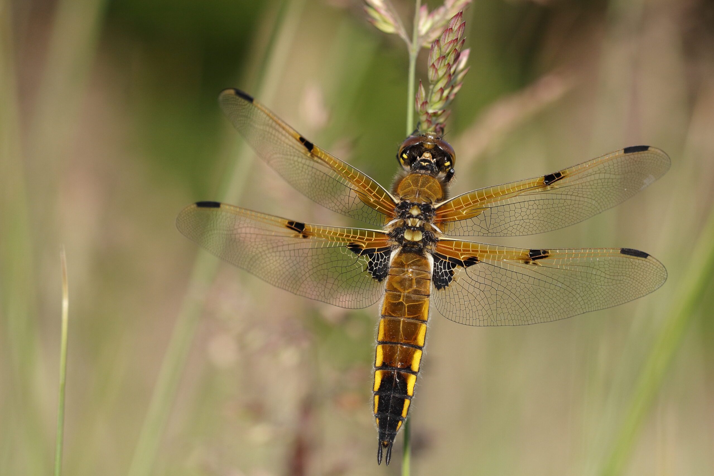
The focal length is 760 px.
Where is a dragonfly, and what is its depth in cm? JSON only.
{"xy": [426, 242], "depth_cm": 11.3}
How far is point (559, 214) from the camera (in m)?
0.113
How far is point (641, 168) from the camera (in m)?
0.108
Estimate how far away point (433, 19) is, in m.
0.106
